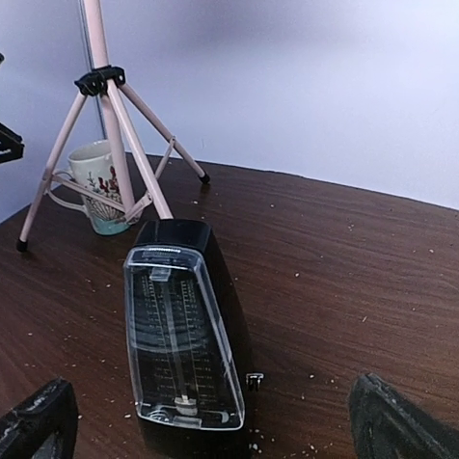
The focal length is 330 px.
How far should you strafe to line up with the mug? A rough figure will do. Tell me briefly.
Roughly 0.17 metres to the left for the mug.
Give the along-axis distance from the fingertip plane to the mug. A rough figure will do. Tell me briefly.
It's 0.39 metres.
